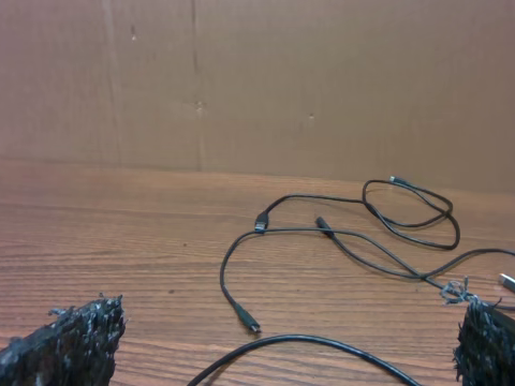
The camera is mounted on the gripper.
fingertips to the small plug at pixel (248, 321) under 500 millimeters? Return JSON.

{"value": true}

